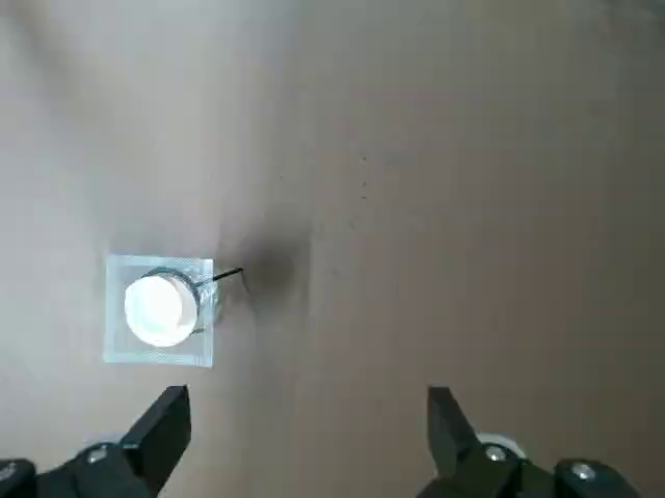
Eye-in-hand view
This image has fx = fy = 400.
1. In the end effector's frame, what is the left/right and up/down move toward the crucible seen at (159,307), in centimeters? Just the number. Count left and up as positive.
(+18.9, -4.4)
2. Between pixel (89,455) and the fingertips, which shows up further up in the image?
the fingertips
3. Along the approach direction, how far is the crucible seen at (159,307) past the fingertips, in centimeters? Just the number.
29.3
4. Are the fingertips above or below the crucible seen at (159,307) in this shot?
below
